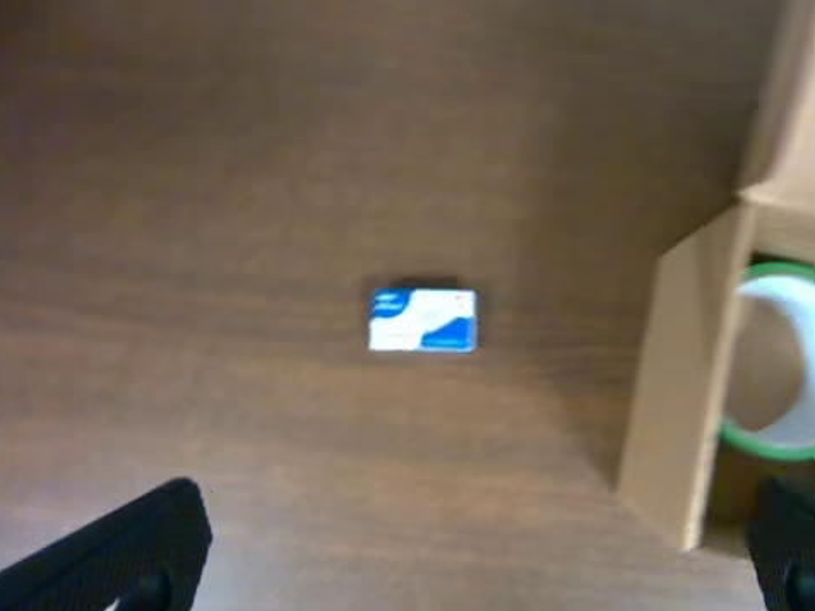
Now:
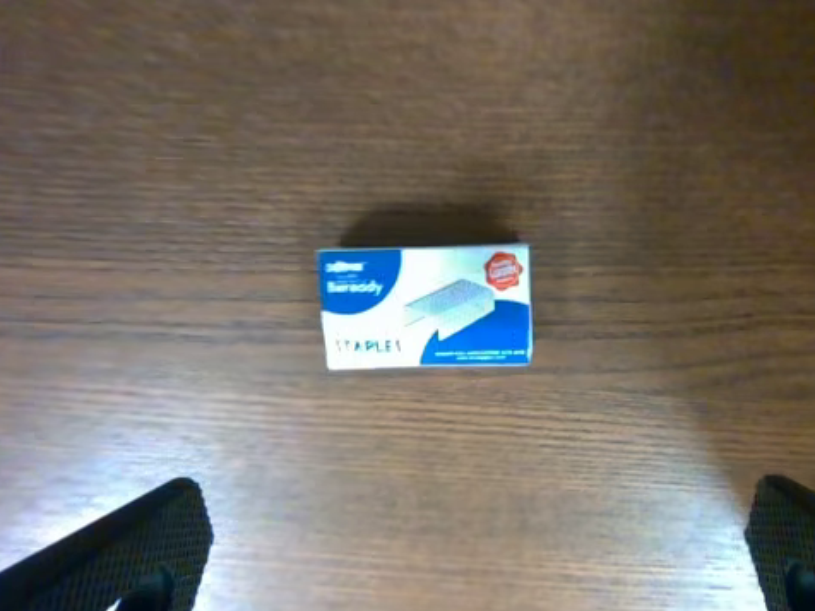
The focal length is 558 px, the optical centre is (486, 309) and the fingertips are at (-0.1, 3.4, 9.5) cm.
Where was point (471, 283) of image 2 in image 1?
[446, 307]
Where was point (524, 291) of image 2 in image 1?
[471, 312]
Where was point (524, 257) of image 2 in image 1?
[473, 296]
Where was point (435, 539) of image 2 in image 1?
[416, 461]
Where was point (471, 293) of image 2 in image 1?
[446, 311]
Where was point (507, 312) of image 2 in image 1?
[462, 322]
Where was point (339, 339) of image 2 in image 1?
[378, 332]
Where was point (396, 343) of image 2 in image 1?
[406, 335]
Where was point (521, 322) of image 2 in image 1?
[469, 327]
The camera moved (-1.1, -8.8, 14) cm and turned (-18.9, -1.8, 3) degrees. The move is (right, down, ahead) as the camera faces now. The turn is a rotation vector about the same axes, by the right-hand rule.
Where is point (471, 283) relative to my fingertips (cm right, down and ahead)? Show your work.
In image 1: (446, 307)
Lens distortion: small
Without the rotation = (446, 307) rotated by (18.9, 1.8, -3) degrees = (457, 118)
Shift in y = 118 - 283 = -165 px
Pixels from centre = 118 - 309 = -191 px
Depth = (focal length * move down - pixels from centre * move ahead) / shift = (558 * (-8.8) - (-191) * 14) / (-165) = (-4910.4 - (-2674)) / (-165) = -2236.4 / (-165) = 13.6 cm
Right of the camera = (x - centre x) * depth / focal length = (471 - 486) * 13.6 / 558 = -0.4 cm
Down from the camera = (y - centre y) * depth / focal length = (283 - 309) * 13.6 / 558 = -0.6 cm
From the fingertips = (right, down, depth) - fingertips = (-0.4, -0.6, 13.6) - (-0.1, 3.4, 9.5) = (-0.3, -4.0, 4.1) cm
Between the fingers? no
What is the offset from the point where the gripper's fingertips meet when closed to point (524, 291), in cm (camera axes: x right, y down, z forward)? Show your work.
In image 1: (471, 312)
Lens distortion: small
Without the rotation = (471, 312) rotated by (18.9, 1.8, -3) degrees = (483, 122)
Shift in y = 122 - 291 = -169 px
Pixels from centre = 122 - 309 = -187 px
Depth = (focal length * move down - pixels from centre * move ahead) / shift = (558 * (-8.8) - (-187) * 14) / (-169) = (-4910.4 - (-2618)) / (-169) = -2292.4 / (-169) = 13.6 cm
Right of the camera = (x - centre x) * depth / focal length = (524 - 486) * 13.6 / 558 = 0.9 cm
Down from the camera = (y - centre y) * depth / focal length = (291 - 309) * 13.6 / 558 = -0.4 cm
From the fingertips = (right, down, depth) - fingertips = (0.9, -0.4, 13.6) - (-0.1, 3.4, 9.5) = (1.0, -3.8, 4.1) cm
Between the fingers? no
